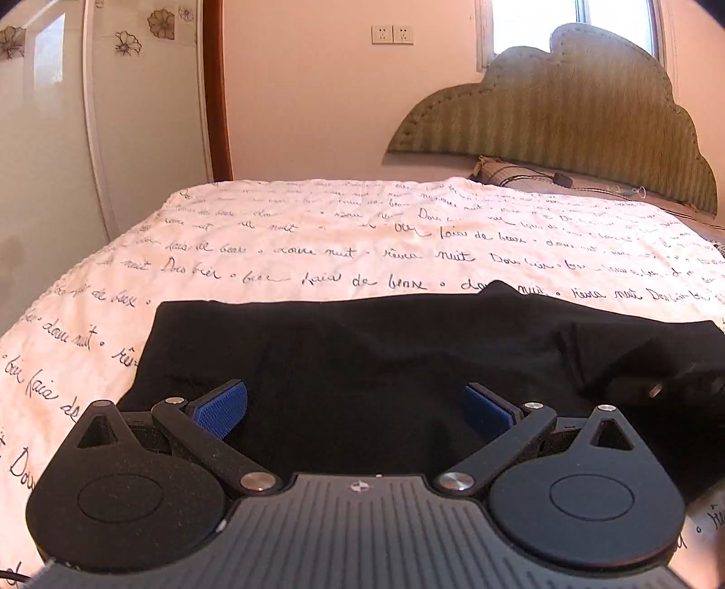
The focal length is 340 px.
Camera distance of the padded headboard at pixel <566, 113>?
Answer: 44.7 inches
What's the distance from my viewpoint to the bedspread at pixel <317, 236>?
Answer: 16.7 inches
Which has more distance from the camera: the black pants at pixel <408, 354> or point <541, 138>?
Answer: Point <541, 138>
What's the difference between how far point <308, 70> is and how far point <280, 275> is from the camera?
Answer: 33.8 inches
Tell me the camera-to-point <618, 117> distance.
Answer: 41.7 inches
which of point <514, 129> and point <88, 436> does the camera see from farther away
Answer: Point <514, 129>
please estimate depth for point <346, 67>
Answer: 46.7 inches
